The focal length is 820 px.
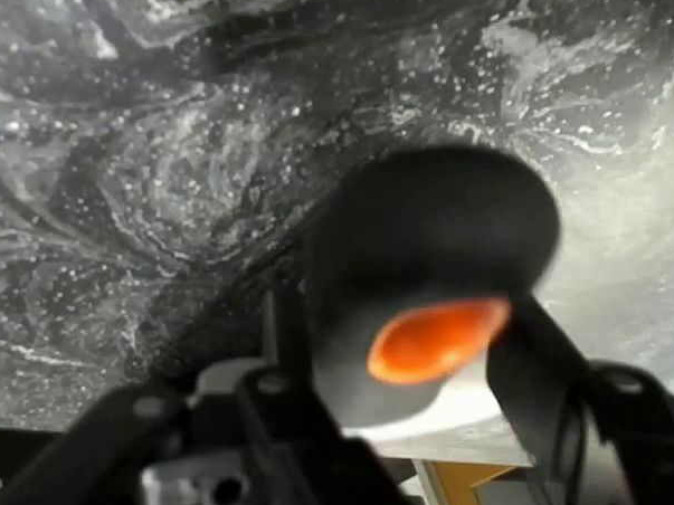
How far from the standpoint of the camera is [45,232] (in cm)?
20.0

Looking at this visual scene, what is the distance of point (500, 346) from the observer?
0.167 m

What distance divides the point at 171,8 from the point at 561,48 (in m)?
0.099

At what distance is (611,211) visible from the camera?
291mm

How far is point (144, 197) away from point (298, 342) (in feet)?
0.256

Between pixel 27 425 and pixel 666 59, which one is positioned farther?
pixel 27 425

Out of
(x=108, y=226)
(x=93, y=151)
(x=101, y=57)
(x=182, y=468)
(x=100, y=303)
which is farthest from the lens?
(x=100, y=303)

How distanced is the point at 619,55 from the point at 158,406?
15.6 centimetres

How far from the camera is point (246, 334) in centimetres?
28.3

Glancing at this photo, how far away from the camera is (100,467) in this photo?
0.102 m

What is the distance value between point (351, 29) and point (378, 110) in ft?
0.097

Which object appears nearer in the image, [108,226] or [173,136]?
[173,136]

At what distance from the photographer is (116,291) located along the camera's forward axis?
23.3 centimetres

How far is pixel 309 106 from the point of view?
0.632ft

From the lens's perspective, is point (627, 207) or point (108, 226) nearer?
point (108, 226)

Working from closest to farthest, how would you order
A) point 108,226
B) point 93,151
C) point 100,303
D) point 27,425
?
point 93,151 → point 108,226 → point 100,303 → point 27,425

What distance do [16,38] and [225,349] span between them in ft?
0.520

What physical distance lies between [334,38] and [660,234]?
0.621 feet

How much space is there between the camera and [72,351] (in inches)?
10.01

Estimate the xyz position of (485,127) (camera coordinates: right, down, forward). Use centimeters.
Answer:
(3.9, -3.3, 22.3)

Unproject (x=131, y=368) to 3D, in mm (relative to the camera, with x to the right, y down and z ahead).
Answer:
(-71, 40, 278)

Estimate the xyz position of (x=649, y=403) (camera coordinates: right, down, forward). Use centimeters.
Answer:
(4.5, 2.2, 12.5)

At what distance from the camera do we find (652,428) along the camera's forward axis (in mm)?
116
